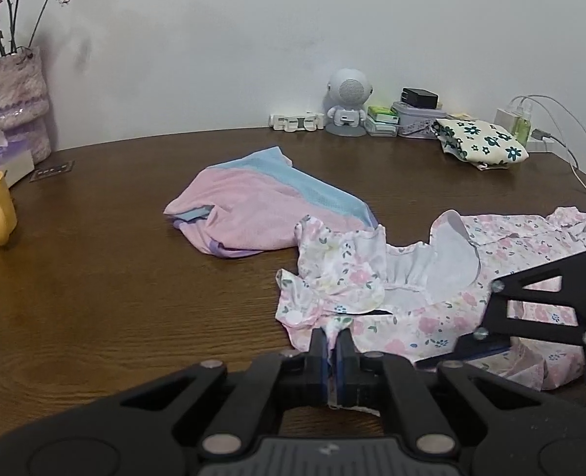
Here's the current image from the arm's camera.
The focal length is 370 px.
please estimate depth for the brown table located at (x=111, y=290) The camera is 313 mm from the brown table located at (x=111, y=290).
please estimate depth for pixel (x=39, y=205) The camera is 454 mm from pixel (x=39, y=205).
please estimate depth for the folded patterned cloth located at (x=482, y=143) The camera is 574 mm from the folded patterned cloth located at (x=482, y=143).
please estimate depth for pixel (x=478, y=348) The camera is 175 mm from pixel (x=478, y=348).
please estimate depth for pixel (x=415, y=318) The camera is 280 mm from pixel (x=415, y=318).
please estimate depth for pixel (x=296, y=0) The camera is 601 mm from pixel (x=296, y=0).
